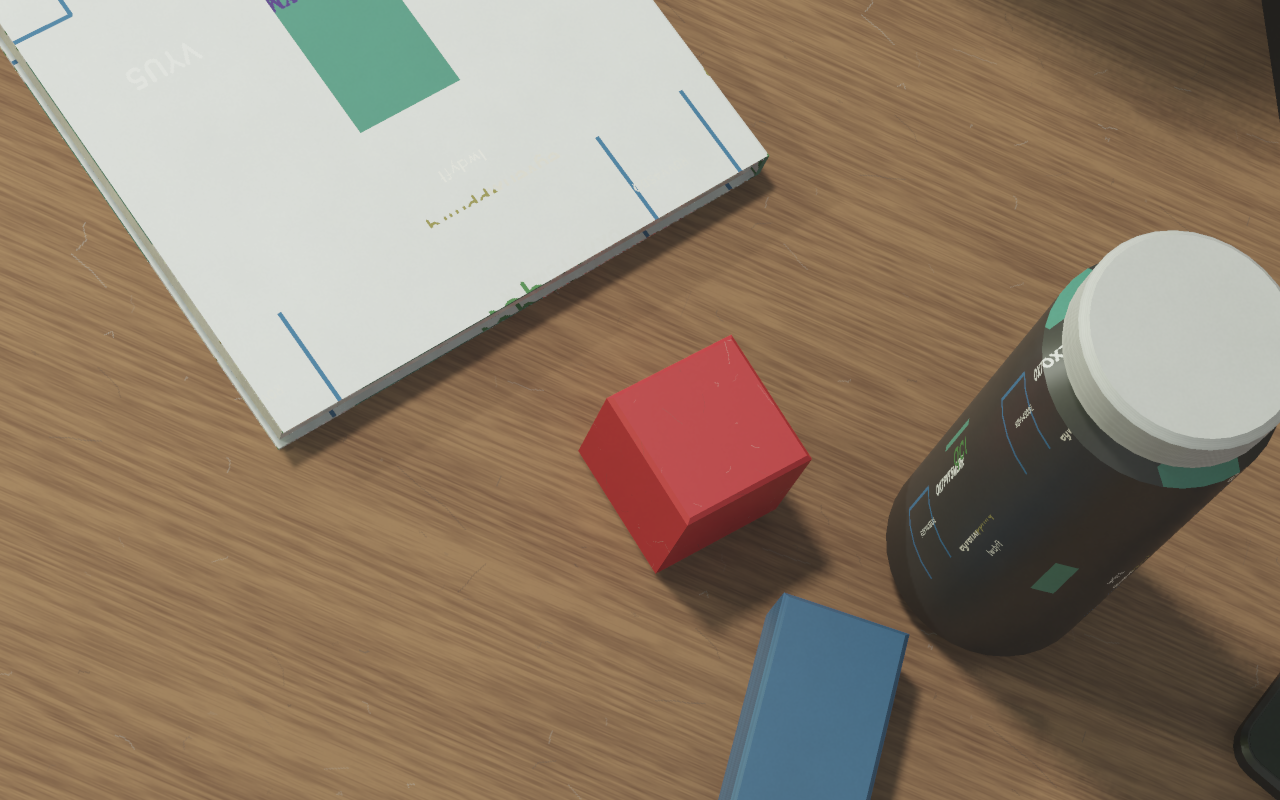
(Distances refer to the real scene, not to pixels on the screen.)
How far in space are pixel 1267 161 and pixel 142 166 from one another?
333 mm

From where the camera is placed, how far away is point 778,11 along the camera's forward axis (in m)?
0.902

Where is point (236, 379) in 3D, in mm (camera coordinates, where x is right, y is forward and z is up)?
(-107, 820, 5)

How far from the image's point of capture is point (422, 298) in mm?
828

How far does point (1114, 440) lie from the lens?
2.332 ft

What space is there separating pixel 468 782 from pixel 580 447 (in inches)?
3.84

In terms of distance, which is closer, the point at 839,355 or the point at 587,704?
the point at 587,704

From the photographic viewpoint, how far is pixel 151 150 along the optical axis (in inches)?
32.59

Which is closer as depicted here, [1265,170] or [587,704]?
[587,704]

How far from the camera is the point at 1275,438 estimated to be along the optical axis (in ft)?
2.898

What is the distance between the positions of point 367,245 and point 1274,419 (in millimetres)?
255

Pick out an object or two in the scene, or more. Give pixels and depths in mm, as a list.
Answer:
- cube (693,453): 798 mm

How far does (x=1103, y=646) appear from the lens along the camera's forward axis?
84.6 cm

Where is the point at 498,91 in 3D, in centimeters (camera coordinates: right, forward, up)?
(-3.9, 85.8, 8.5)

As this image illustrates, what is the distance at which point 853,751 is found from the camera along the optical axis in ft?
2.610

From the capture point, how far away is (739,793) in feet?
2.573

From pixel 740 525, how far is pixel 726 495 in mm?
38

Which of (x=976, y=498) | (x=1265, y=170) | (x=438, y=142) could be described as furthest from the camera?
(x=1265, y=170)
